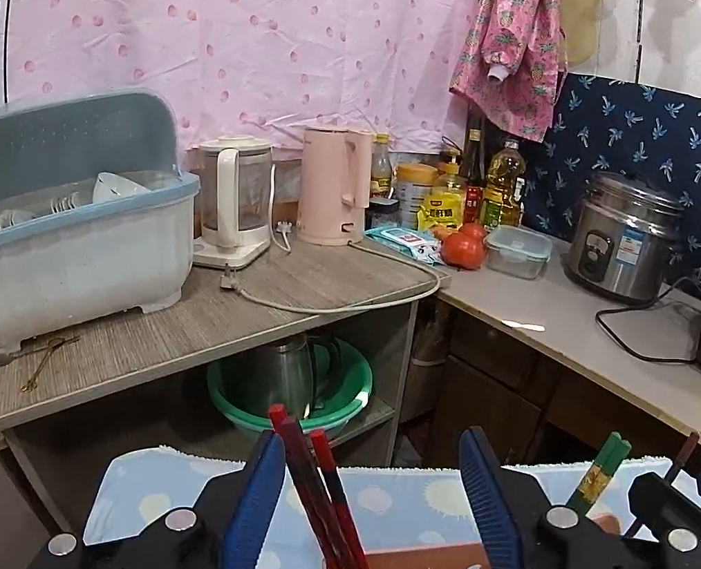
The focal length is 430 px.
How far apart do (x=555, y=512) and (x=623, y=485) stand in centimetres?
44.6

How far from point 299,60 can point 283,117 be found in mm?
134

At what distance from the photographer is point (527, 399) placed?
805mm

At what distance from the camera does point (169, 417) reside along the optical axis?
32.92 inches

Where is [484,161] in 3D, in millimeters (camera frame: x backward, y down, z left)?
(-1074, -337, -354)

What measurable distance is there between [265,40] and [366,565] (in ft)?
2.889

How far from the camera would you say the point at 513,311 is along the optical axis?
732mm

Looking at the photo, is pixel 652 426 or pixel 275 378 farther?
pixel 275 378

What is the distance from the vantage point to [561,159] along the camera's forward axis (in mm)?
1114

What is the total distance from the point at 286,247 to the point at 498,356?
496 mm

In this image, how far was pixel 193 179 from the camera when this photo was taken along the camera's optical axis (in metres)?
0.571

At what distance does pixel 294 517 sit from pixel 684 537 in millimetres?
350

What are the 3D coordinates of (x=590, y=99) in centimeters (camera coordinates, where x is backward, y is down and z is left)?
(-97.0, -53.5, -65.2)

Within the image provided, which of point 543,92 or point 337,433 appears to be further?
point 543,92

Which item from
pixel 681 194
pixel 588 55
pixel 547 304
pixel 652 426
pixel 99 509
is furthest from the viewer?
pixel 588 55

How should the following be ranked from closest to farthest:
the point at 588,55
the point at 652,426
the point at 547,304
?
the point at 652,426 < the point at 547,304 < the point at 588,55

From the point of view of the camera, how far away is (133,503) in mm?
337

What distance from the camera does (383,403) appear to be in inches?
37.48

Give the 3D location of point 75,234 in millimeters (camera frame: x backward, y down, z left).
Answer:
(-440, -69, 336)

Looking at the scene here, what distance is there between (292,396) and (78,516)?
0.485 metres

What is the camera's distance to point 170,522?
0.070 m

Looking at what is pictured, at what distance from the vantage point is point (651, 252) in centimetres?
73.4
